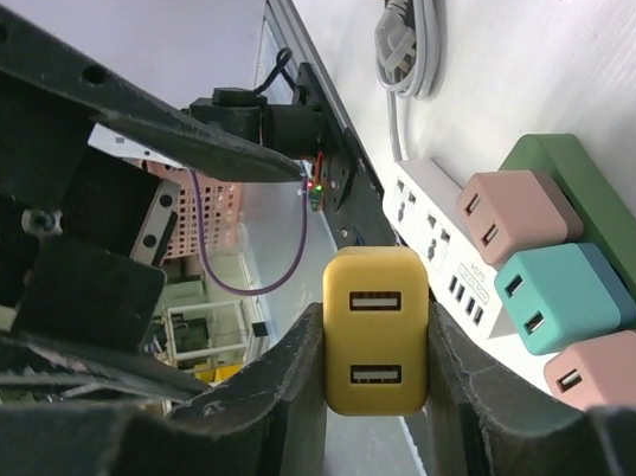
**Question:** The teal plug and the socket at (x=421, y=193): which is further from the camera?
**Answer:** the socket

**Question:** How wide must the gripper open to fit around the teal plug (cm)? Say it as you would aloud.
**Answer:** five centimetres

